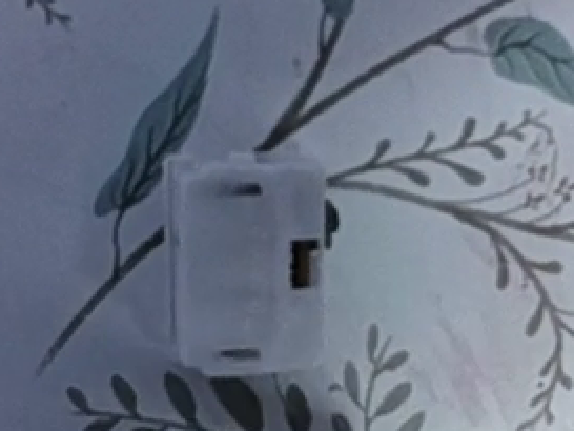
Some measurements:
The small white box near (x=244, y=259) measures 2.0 cm across.
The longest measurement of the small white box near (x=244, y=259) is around 3.0 cm.
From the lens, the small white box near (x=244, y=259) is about 9.3 cm away.
